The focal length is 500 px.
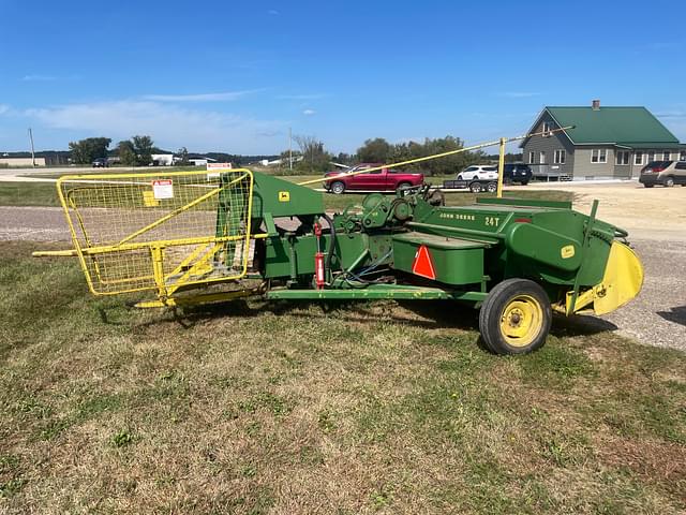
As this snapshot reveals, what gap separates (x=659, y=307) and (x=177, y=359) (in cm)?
541

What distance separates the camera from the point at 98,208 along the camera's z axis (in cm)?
481

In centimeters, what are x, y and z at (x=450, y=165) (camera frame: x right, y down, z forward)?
(1055, -898, 4900)

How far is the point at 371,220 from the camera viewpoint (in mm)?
5168

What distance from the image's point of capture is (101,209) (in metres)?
4.88

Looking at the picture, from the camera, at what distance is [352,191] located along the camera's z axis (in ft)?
83.8

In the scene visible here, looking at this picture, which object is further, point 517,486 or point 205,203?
point 205,203

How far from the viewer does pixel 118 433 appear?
311cm

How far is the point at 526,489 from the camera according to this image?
2.63 m

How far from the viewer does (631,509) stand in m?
2.50

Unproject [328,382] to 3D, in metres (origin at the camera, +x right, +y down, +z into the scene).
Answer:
(-0.11, 0.94, 3.76)

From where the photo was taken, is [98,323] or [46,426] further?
[98,323]

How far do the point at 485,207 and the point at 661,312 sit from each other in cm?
245

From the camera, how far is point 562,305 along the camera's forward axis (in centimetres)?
475

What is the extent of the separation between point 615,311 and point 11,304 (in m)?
6.93

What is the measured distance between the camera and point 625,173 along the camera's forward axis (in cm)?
4047

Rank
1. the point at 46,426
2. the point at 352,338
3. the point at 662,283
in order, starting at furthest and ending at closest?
the point at 662,283 > the point at 352,338 > the point at 46,426

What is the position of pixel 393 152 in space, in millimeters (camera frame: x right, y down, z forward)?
(5510, -11310, 54125)

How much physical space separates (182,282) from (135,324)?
3.09 ft

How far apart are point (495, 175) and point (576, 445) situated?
96.6 ft

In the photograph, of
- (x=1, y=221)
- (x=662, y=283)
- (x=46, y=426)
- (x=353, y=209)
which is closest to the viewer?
(x=46, y=426)

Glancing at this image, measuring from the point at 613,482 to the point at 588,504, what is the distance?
0.89 ft

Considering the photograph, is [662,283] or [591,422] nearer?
[591,422]
